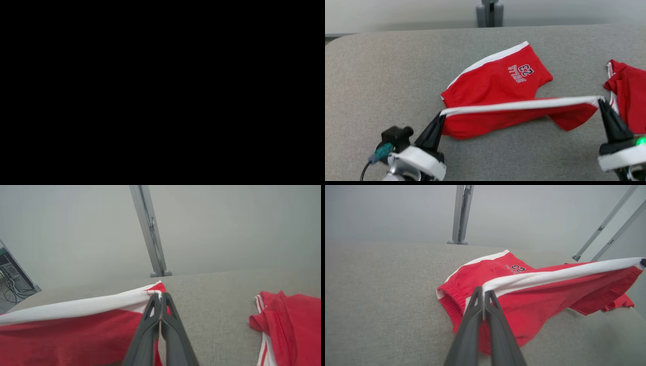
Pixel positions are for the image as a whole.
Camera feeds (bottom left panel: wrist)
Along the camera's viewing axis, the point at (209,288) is 354 mm out.
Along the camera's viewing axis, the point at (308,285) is 303 mm out.
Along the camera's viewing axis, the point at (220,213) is 581 mm out.
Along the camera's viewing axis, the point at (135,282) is 468 mm out.
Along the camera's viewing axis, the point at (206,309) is 291 mm out.
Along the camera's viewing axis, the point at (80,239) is 790 mm out.
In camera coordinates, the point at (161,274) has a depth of 799 mm.
